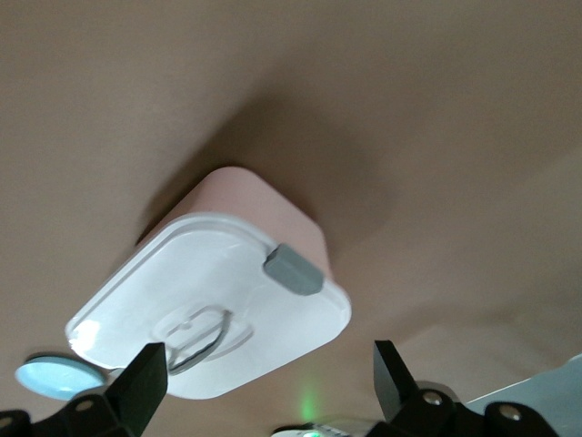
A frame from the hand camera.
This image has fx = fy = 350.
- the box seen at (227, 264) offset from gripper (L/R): Left by 50 millimeters.
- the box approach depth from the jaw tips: 178 millimeters.
